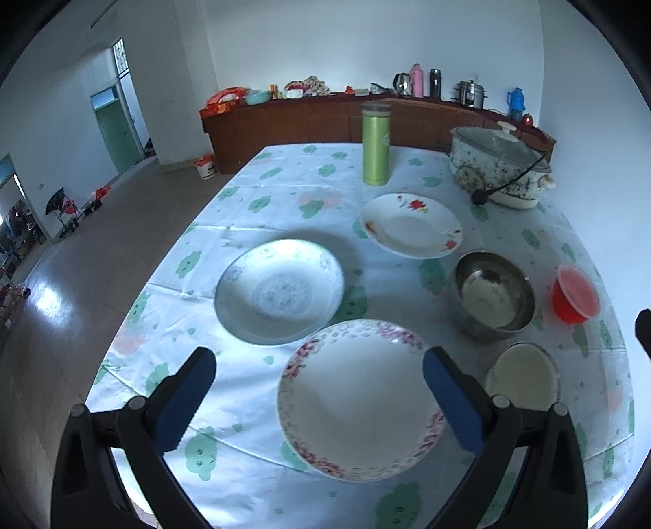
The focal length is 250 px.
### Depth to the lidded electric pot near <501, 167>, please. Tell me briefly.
Looks like 389 mm.

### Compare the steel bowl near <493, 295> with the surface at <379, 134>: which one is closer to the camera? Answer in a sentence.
It's the steel bowl near <493, 295>.

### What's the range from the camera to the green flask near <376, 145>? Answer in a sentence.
The depth is 464 mm.

